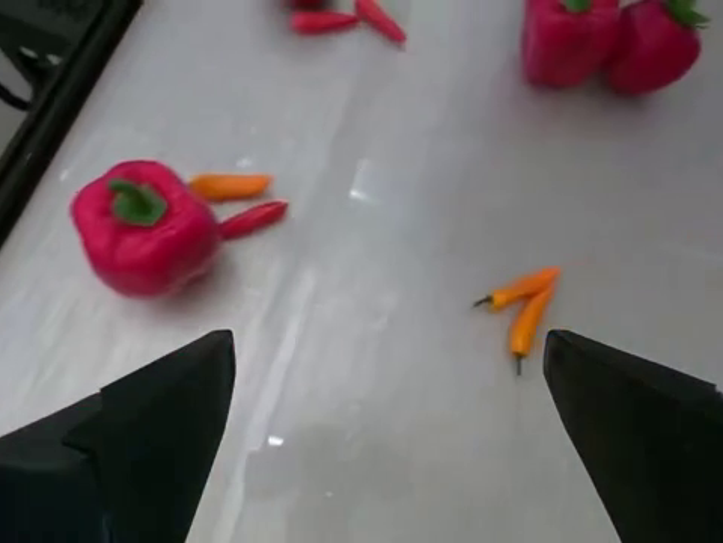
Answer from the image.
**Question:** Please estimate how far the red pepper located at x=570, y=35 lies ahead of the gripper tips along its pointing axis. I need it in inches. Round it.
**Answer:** Approximately 11 inches.

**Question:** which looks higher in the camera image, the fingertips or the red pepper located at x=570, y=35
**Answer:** In the camera image, the red pepper located at x=570, y=35 appears higher than the fingertips.

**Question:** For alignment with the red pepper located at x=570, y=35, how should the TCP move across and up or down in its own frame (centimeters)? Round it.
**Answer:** Go 15 centimeters to the right and 10 centimeters up.

